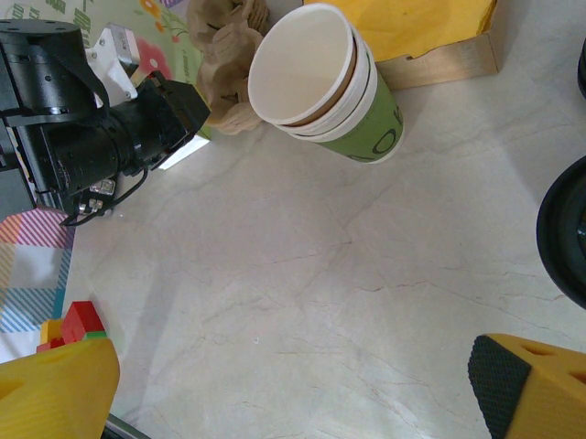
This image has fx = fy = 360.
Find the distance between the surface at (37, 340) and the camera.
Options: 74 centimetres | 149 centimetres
74 centimetres
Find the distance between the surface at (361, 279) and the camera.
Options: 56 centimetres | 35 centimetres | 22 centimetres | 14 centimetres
35 centimetres
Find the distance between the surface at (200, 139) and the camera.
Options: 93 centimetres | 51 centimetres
51 centimetres
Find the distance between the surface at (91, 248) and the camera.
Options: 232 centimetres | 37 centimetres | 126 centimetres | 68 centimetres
68 centimetres
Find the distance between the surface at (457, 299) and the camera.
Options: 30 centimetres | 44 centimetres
30 centimetres
